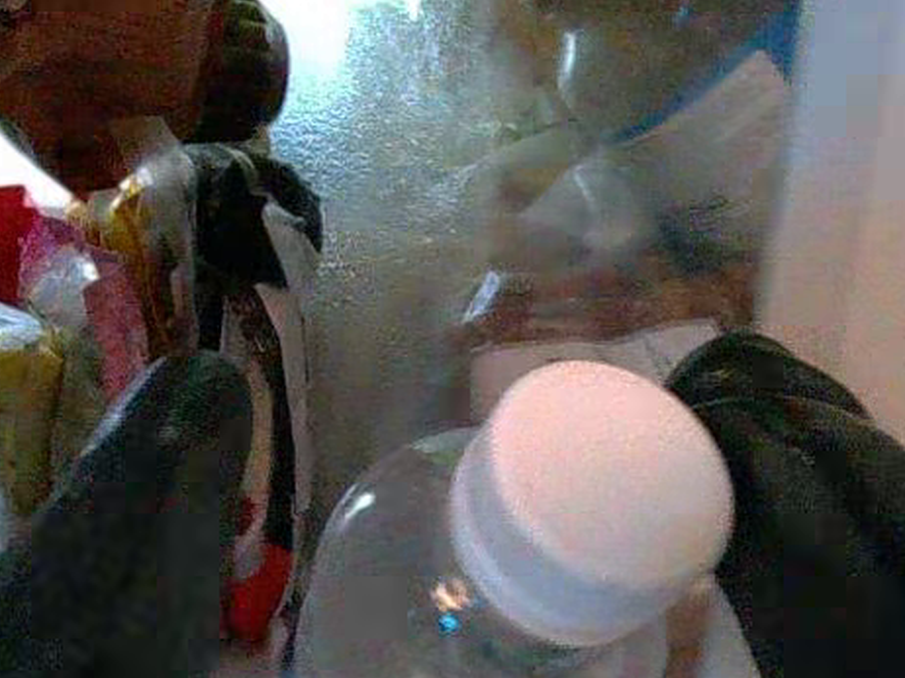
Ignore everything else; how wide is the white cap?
approximately 2.9cm
